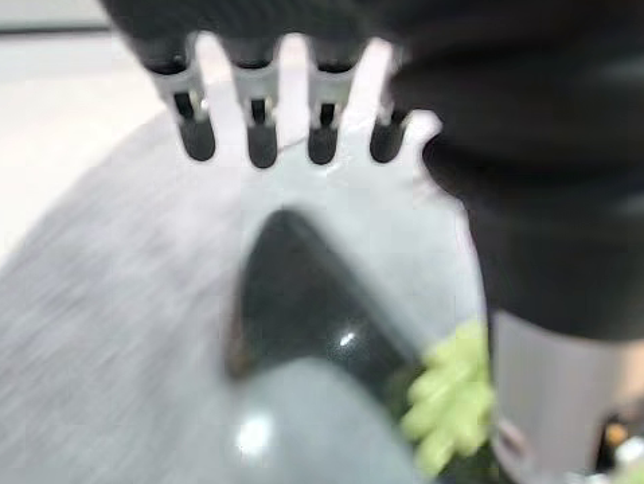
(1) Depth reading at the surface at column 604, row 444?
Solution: 9.9 cm.
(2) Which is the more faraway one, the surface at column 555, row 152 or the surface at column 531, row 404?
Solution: The surface at column 531, row 404.
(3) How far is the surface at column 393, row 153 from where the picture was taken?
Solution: 15.1 cm.
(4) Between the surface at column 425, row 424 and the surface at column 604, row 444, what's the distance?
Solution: 24.4 cm.
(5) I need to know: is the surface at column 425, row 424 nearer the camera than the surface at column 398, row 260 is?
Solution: Yes.
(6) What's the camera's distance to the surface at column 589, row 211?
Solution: 4.7 cm.
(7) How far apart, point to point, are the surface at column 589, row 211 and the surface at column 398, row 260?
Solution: 43.9 cm.
